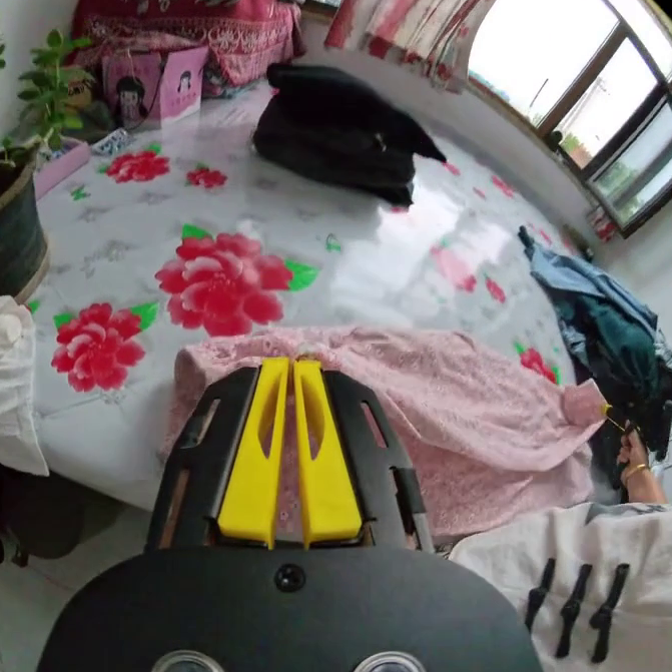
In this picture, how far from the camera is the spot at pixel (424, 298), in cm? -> around 58.4cm
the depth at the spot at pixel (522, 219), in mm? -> around 1293mm
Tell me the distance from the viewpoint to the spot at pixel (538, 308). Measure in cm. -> around 84.8cm
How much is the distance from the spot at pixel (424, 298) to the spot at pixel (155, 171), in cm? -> around 63.2cm
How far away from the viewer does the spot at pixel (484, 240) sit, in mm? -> around 883mm
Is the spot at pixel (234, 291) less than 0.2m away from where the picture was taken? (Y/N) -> N
